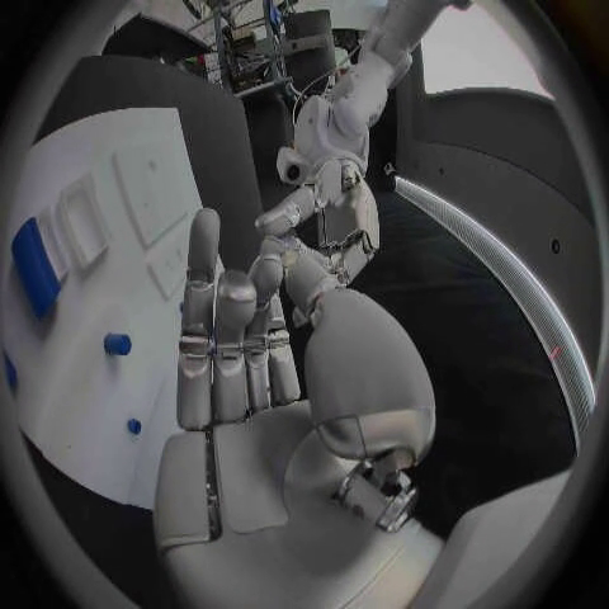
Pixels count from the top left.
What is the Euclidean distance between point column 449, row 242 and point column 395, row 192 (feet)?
about 5.3 feet
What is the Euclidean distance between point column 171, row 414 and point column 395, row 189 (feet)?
about 11.2 feet
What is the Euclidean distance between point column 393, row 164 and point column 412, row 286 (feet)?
about 7.5 feet
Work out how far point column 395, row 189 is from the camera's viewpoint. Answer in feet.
about 8.1 feet
